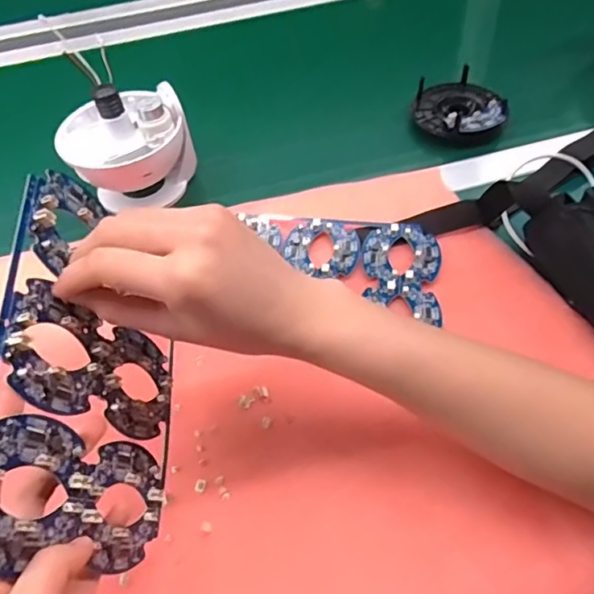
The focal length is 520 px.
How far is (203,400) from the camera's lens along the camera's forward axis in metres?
0.390

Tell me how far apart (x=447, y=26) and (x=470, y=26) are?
0.065 metres

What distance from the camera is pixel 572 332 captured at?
404mm

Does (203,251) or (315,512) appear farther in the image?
(315,512)

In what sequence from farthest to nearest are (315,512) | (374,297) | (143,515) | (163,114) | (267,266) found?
1. (163,114)
2. (374,297)
3. (315,512)
4. (143,515)
5. (267,266)

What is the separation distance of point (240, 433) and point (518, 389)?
0.623 ft

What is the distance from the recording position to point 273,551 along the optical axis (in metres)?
0.331

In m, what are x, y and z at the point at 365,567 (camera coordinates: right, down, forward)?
(0.042, 0.165, 0.319)

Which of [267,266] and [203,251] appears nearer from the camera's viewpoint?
[203,251]

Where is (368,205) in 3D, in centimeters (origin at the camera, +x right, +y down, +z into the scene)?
(7.0, -8.9, 51.3)

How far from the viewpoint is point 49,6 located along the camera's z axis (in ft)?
4.140

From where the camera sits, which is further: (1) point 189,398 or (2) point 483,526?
(1) point 189,398

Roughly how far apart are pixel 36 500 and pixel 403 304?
0.289m

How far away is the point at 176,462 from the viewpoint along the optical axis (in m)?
0.365

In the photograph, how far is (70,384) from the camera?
0.269 m

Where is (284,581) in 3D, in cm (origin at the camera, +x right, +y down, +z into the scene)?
(-0.8, 17.5, 32.3)

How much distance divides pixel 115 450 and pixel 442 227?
367 millimetres

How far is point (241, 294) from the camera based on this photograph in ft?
0.811

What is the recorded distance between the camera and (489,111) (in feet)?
1.825

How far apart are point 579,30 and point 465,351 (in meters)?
0.624

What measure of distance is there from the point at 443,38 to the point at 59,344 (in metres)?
1.005

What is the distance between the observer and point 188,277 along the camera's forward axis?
236 millimetres

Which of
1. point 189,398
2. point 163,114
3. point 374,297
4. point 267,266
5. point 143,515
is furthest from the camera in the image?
point 163,114
